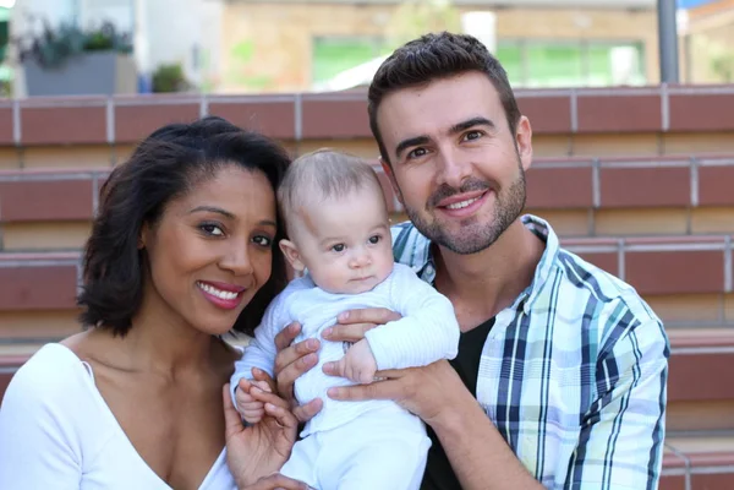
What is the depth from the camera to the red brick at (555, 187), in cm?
393.6
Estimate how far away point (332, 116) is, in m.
4.172
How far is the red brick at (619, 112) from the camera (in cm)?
421.1
